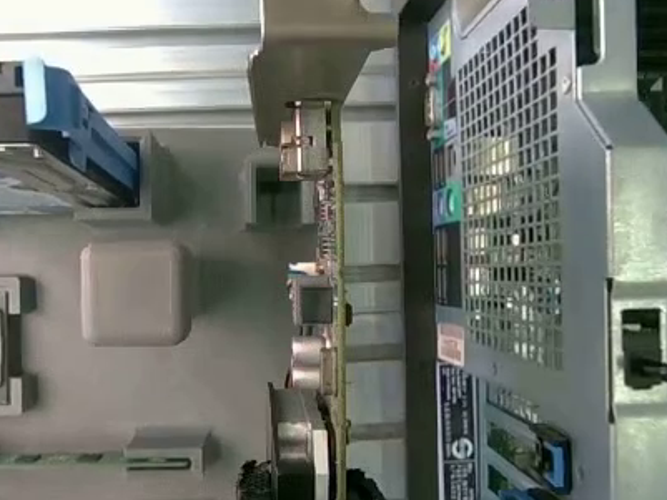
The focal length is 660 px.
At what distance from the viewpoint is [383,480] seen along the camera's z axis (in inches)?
12.81

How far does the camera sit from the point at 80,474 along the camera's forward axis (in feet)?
0.99

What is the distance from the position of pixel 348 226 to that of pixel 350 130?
48 millimetres

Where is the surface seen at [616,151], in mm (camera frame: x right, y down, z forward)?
(68, -23, 166)

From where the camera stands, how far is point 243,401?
1.029 feet

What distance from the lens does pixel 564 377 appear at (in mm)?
188

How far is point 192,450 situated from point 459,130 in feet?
0.59

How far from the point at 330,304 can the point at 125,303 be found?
60 mm

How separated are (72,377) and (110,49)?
162mm

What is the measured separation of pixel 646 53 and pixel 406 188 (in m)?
0.13

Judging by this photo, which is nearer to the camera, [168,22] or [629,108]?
[629,108]

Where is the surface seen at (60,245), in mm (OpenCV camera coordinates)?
(-131, -3, 305)

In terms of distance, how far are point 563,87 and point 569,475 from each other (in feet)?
0.35

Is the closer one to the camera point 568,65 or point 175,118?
point 568,65

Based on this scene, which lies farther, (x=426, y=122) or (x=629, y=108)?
(x=426, y=122)

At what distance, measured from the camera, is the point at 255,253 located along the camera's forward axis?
0.32 meters

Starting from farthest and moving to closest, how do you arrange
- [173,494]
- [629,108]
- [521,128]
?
[173,494]
[521,128]
[629,108]

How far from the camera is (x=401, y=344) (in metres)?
0.33

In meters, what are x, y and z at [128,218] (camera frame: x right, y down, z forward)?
(-0.087, -0.013, 0.274)

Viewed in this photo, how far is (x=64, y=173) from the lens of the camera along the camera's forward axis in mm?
197

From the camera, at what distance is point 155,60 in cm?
32.2

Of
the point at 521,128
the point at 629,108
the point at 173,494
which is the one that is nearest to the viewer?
the point at 629,108

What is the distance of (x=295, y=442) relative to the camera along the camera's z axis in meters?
0.14
